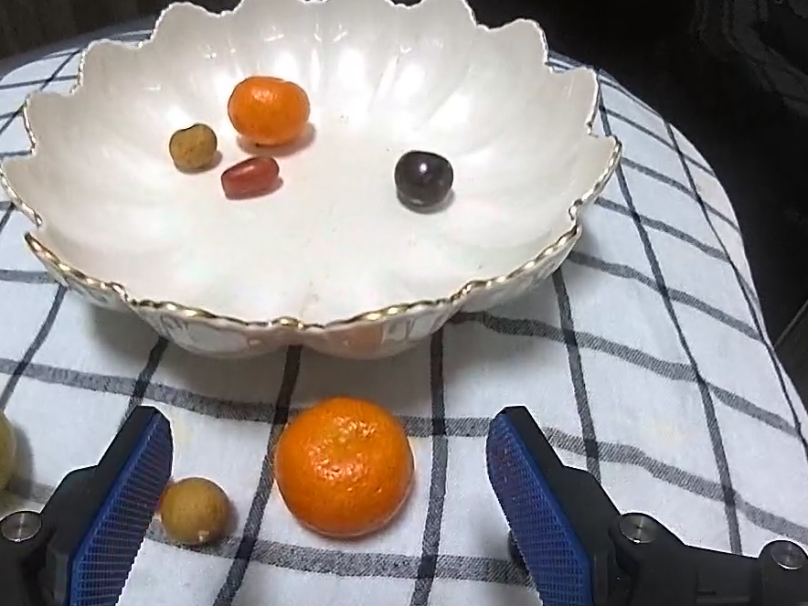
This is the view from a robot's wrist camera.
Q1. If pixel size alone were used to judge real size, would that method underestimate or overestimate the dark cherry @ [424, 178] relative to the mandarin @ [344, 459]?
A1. Underestimate.

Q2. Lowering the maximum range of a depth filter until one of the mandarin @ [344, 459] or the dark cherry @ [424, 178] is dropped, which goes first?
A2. The dark cherry.

